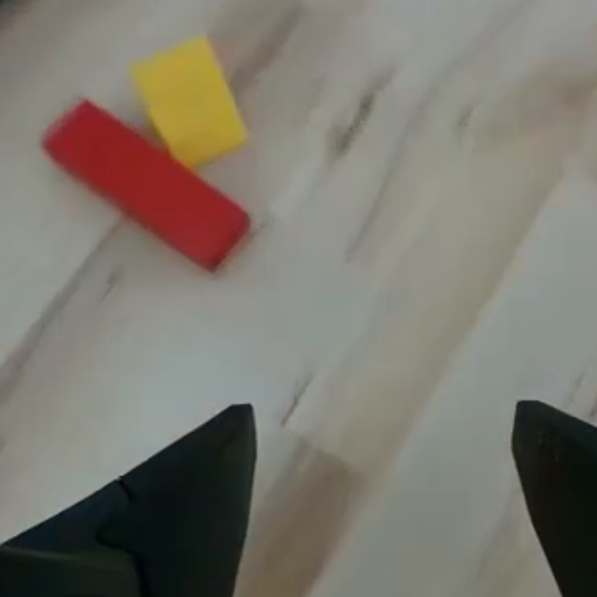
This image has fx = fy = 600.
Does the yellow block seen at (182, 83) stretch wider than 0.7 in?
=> yes
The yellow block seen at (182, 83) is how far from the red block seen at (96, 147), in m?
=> 0.039 m
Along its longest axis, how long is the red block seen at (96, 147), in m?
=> 0.078 m
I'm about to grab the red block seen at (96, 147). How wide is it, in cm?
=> 2.6 cm
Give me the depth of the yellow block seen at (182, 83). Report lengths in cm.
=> 21.3 cm
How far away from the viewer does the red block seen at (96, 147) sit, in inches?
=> 8.4 in
